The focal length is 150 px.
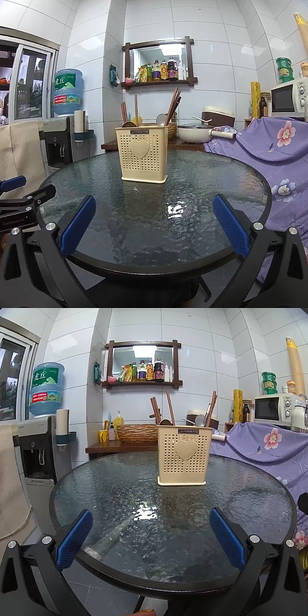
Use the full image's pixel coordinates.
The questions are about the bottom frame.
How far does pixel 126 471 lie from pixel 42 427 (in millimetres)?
677

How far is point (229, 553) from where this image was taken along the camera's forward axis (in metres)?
0.070

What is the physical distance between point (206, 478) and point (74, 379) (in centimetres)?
113.6

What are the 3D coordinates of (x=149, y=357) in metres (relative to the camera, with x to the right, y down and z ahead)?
(-0.040, -1.084, 1.222)

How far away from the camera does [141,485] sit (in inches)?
15.22

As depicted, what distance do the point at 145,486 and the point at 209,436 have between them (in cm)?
21.2

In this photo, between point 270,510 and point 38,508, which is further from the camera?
point 38,508

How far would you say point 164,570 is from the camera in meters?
0.140

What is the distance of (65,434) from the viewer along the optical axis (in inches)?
31.47

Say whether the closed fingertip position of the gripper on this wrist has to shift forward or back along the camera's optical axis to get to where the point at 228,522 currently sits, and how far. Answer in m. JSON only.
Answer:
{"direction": "back", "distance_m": 0.045}

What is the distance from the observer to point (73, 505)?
0.272m

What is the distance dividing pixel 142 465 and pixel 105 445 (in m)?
0.576

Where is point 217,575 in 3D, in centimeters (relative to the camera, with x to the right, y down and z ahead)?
(7.8, 13.7, 12.5)

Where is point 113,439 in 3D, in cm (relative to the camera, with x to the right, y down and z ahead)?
(-37.0, -20.9, 127.6)

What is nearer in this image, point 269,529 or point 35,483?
point 269,529

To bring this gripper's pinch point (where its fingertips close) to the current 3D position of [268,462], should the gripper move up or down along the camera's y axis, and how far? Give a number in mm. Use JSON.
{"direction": "up", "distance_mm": 46}

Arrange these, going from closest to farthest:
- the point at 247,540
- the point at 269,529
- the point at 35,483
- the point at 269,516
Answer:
the point at 247,540
the point at 269,529
the point at 269,516
the point at 35,483

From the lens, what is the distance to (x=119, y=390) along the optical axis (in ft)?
4.260

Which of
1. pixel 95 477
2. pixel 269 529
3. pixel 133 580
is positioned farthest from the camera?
pixel 95 477

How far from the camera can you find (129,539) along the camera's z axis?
7.74 inches

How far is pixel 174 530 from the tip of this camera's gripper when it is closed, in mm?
119

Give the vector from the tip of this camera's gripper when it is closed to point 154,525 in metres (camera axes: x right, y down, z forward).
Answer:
(0.004, 0.067, 0.102)

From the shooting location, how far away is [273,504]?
262mm

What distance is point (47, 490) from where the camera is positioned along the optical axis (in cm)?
79.3

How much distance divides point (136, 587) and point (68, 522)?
0.565 ft

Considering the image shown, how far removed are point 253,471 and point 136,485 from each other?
47.5 centimetres
